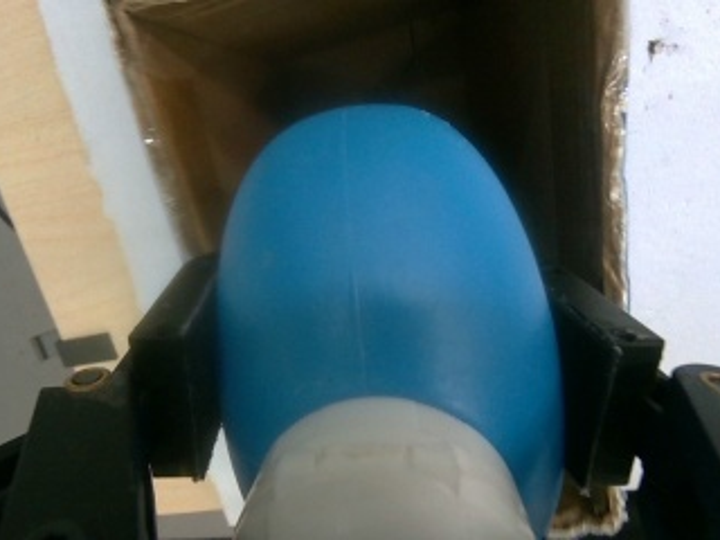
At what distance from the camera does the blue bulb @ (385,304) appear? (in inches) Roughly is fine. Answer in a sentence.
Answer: The z-distance from the camera to the blue bulb @ (385,304) is 3 in.
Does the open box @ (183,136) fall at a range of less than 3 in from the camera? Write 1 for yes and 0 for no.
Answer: 0
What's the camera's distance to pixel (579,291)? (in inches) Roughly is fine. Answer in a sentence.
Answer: From the lens, pixel (579,291) is about 4 in away.
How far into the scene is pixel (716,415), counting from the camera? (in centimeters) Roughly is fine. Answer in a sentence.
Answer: The camera sees pixel (716,415) at a depth of 7 cm.
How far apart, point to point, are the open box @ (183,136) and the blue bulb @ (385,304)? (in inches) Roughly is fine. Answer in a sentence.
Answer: Measured in 3D, the distance from the open box @ (183,136) to the blue bulb @ (385,304) is 3 in.
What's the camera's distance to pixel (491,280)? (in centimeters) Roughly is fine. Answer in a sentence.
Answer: The depth of pixel (491,280) is 8 cm.
